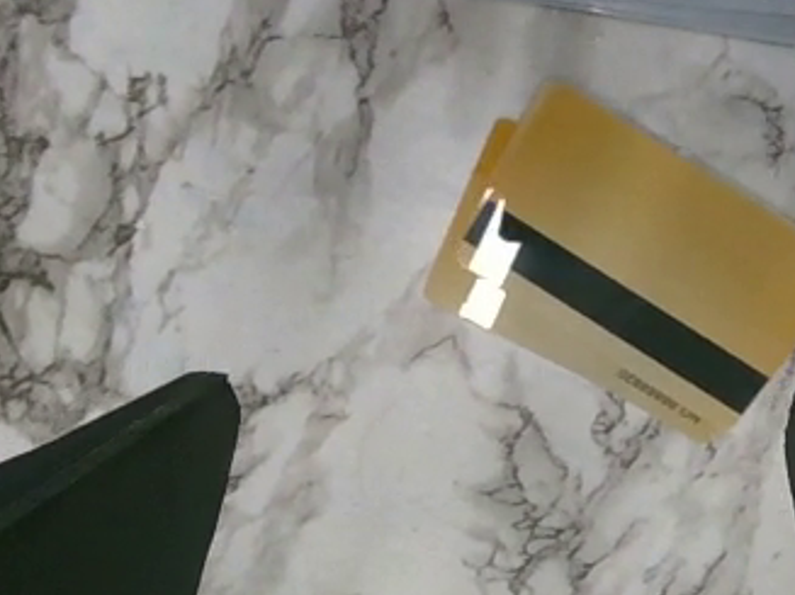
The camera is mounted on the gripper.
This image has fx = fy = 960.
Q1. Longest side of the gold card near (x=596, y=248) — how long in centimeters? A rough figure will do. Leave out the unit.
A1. 9

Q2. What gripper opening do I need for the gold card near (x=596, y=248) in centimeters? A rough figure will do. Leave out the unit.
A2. 6

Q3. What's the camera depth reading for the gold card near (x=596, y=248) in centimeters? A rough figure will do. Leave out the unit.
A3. 24

